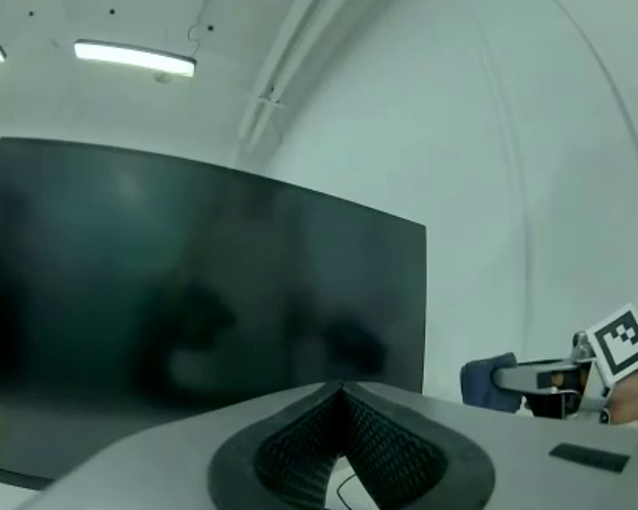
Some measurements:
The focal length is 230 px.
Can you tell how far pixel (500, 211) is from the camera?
about 49.1cm
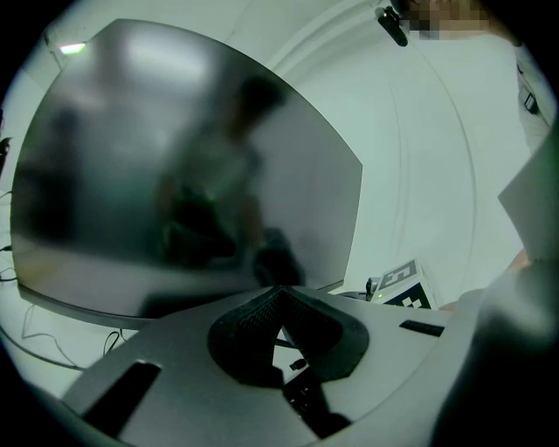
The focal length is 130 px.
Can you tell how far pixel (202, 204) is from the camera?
about 11.2cm
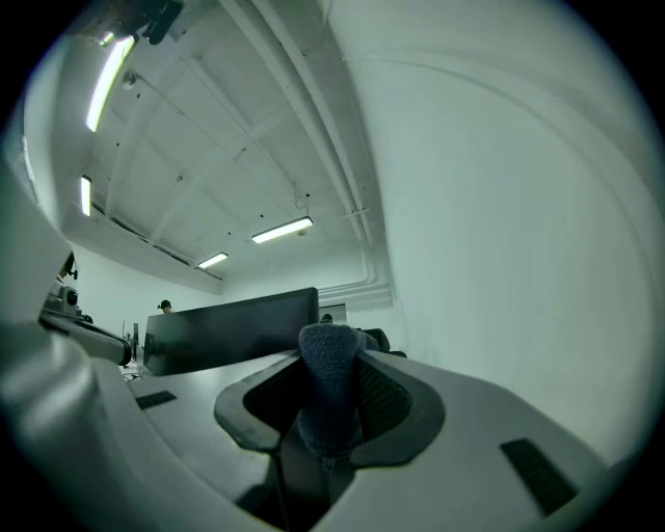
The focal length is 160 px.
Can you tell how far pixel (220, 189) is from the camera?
about 218.3cm
